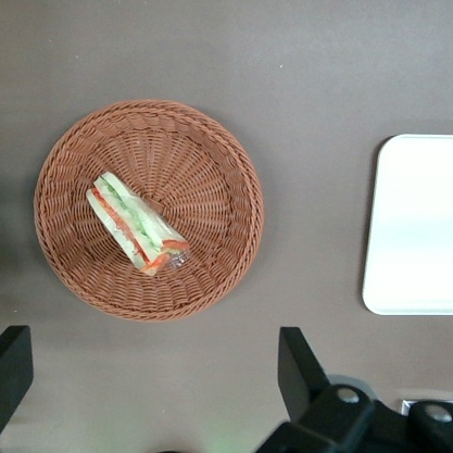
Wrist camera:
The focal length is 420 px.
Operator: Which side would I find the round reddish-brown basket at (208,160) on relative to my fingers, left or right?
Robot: right
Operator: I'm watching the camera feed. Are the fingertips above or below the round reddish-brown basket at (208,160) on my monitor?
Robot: below
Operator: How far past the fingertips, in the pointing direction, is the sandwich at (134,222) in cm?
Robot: 33.9
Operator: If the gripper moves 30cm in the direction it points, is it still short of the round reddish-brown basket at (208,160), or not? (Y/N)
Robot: Y
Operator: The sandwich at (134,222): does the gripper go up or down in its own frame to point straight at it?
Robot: down
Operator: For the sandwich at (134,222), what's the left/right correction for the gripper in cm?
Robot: 5.2 to the left
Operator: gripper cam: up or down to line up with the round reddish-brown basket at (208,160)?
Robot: up
